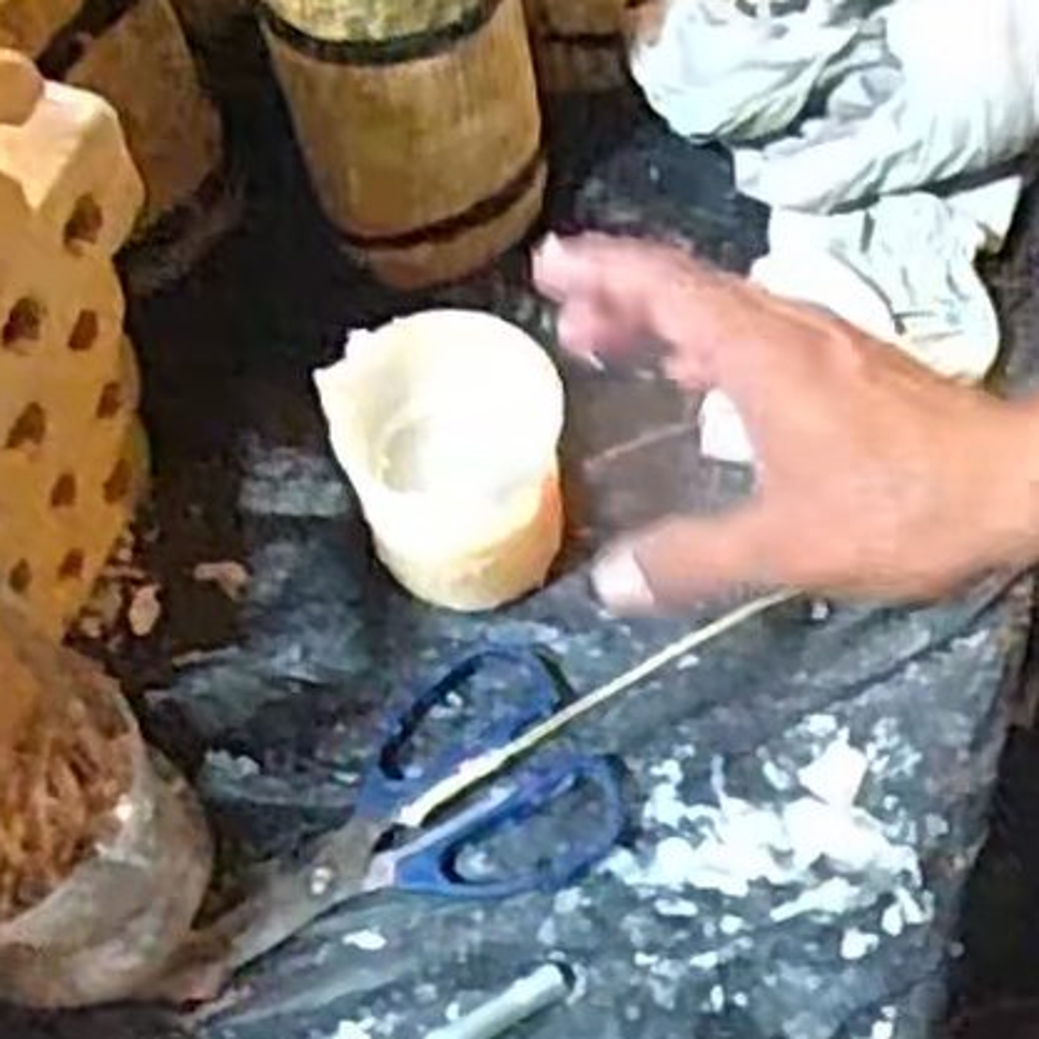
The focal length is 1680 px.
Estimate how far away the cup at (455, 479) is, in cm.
59.3
